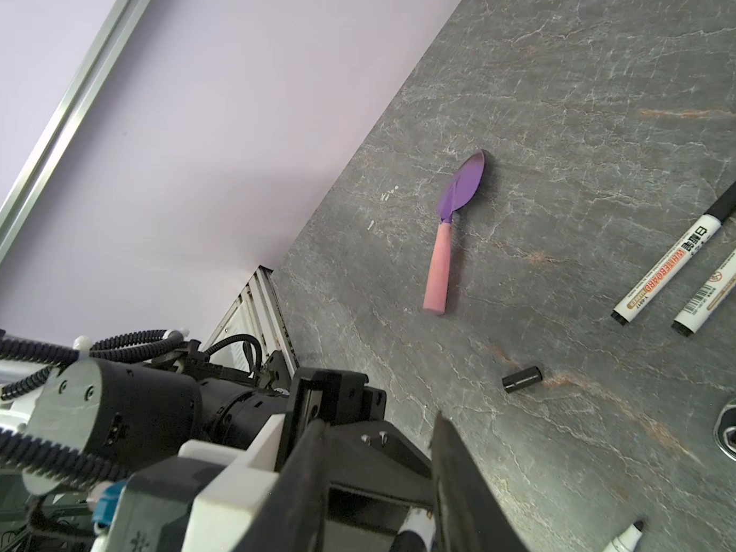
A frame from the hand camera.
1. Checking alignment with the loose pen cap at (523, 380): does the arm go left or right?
Hmm, right.
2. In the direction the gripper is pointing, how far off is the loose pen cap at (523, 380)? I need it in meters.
It's 0.175 m.
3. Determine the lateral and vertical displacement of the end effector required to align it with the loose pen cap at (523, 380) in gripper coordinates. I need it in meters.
You'd move 0.131 m to the right and 0.163 m down.
